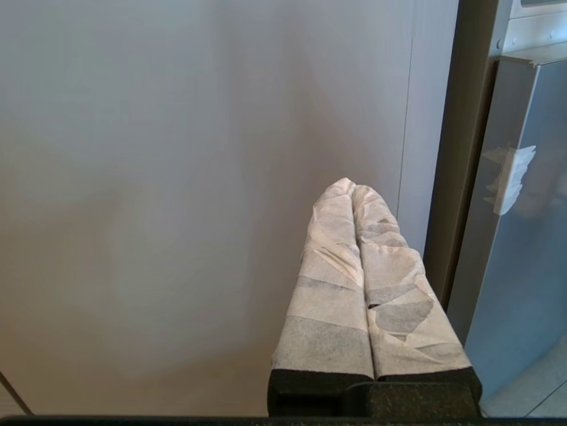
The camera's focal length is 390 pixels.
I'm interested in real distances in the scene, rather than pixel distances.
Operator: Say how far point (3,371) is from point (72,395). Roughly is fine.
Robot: 73 millimetres
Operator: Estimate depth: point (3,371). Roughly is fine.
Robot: 358 millimetres
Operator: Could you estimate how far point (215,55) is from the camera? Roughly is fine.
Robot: 319 millimetres
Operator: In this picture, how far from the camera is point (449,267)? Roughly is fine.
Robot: 618 millimetres
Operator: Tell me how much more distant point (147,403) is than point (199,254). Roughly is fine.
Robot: 61 millimetres
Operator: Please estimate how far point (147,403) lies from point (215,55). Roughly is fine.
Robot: 395 millimetres
